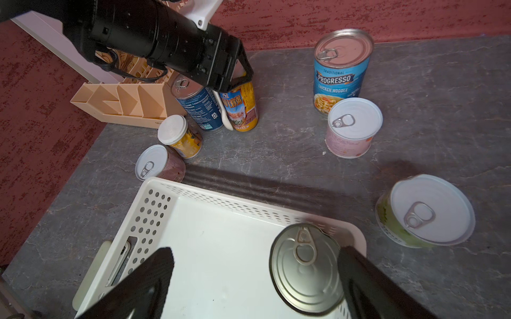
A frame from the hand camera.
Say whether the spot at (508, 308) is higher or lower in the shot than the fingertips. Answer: The spot at (508, 308) is lower in the shot.
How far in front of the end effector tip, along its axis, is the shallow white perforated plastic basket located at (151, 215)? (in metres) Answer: Roughly 0.180 metres.
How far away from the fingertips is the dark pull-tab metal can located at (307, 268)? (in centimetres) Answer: I estimate 10.9 centimetres.
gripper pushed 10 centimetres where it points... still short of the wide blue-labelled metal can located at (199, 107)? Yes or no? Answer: Yes
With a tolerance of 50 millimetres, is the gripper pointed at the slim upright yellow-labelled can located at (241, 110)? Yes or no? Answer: Yes
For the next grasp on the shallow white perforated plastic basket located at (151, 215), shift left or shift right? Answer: Left, judging by the image.
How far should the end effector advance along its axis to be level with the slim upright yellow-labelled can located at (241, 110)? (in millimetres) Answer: About 283 millimetres along the axis.
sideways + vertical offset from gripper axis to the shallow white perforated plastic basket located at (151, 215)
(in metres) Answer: You'd move 0.184 metres left and 0.145 metres down.
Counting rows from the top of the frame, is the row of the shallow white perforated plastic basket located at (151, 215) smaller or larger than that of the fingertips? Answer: The row number is smaller for the shallow white perforated plastic basket located at (151, 215).
